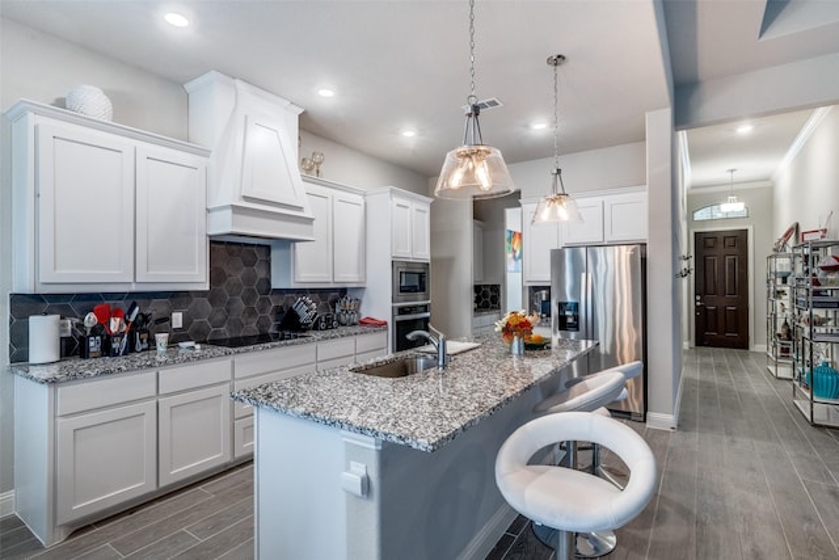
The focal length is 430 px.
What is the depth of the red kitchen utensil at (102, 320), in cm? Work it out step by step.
Edge pixels: (106, 303), (104, 332)
Real span ≈ 17.5 cm
Span in pixels = √((106 - 104)² + (332 - 303)²) = 29 px
Depth = focal length × real span / span in pixels = 430 × 17.5 / 29 = 259.5 cm
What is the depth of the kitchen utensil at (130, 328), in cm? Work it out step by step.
Edge pixels: (135, 301), (123, 355)
Real span ≈ 34.7 cm
Span in pixels = √((135 - 123)² + (355 - 301)²) = 55 px
Depth = focal length × real span / span in pixels = 430 × 34.7 / 55 = 271.3 cm
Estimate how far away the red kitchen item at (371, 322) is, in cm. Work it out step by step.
Edge pixels: (358, 320), (387, 323)
Real span ≈ 29.0 cm
Span in pixels = √((387 - 358)² + (323 - 320)²) = 29 px
Depth = focal length × real span / span in pixels = 430 × 29.0 / 29 = 430.0 cm
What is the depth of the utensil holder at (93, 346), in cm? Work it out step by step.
Edge pixels: (78, 344), (104, 344)
Real span ≈ 15.1 cm
Span in pixels = 104 - 78 = 26 px
Depth = focal length × real span / span in pixels = 430 × 15.1 / 26 = 249.7 cm
